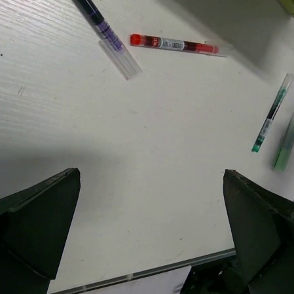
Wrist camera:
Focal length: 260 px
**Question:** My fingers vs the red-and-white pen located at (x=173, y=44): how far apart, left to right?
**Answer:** From here, 1.8 cm right.

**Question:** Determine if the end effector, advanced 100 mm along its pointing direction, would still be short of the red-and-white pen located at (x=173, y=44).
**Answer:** yes

